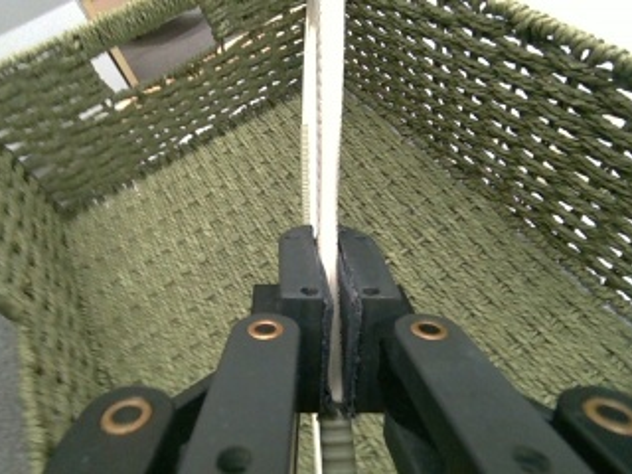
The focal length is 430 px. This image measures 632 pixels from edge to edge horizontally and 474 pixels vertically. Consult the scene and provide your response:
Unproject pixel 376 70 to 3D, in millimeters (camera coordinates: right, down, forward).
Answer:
(41, -115, 299)

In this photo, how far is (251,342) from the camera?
6.8cm

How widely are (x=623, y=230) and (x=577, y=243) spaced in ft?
0.095

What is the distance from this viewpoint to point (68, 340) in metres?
0.220

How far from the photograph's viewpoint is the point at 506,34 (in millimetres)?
189

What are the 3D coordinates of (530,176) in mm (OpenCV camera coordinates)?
(106, -30, 222)

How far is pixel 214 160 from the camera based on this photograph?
0.325m

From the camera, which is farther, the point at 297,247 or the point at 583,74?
the point at 583,74

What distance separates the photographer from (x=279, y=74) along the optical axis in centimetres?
34.3

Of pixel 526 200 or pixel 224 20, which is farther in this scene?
pixel 224 20

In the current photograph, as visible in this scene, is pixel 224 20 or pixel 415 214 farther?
pixel 224 20

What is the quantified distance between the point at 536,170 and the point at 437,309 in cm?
8.4

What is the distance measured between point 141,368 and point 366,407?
7.65 inches

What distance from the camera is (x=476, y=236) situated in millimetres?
255

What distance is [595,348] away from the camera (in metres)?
0.213

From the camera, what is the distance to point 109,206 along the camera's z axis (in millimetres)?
316

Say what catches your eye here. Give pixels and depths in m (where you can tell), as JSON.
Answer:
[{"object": "thin cream hanger", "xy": [324, 119]}, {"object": "basket", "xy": [186, 245], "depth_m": 0.285}]

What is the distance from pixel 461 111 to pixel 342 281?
18.6 cm
